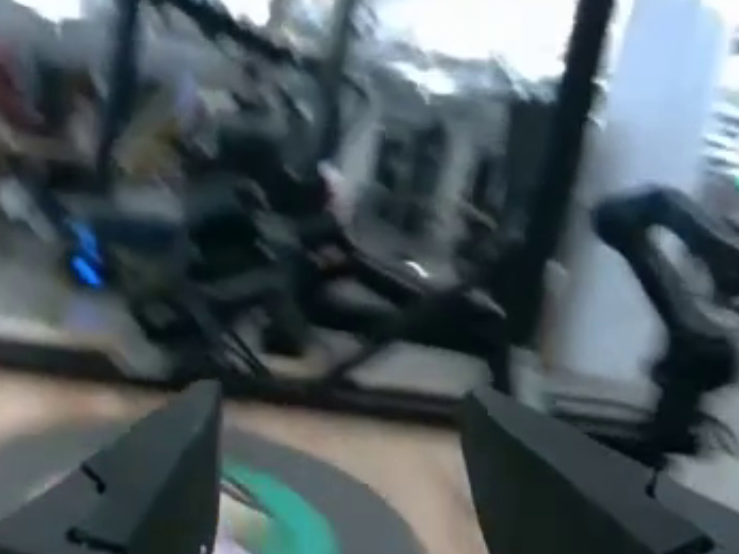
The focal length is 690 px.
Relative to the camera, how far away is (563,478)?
7.9 centimetres

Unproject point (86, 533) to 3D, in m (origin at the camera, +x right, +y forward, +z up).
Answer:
(-0.025, 0.058, -0.023)

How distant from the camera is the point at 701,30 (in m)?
2.92

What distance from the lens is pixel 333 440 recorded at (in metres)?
0.57

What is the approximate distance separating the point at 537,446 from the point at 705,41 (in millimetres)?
3268

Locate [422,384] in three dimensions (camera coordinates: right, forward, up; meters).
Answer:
(0.053, 0.730, -0.113)

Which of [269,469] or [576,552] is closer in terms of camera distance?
[576,552]

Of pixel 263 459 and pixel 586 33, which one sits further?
pixel 586 33

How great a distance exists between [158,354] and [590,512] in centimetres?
61.6

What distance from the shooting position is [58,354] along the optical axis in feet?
1.94

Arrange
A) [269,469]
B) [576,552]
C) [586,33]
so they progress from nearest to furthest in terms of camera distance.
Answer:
[576,552]
[269,469]
[586,33]

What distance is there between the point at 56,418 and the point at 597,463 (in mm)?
499

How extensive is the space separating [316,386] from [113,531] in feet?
2.01

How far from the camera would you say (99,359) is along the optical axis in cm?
60.3

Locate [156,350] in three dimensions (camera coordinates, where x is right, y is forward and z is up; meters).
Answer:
(-0.209, 0.654, -0.072)

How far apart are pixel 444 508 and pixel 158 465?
468 millimetres

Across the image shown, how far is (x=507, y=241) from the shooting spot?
782 millimetres

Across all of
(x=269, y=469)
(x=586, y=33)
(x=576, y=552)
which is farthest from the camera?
(x=586, y=33)

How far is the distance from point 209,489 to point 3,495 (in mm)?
385

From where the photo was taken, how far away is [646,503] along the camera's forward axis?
72mm

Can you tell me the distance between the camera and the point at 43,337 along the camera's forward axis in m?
0.62

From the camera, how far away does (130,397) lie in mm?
559
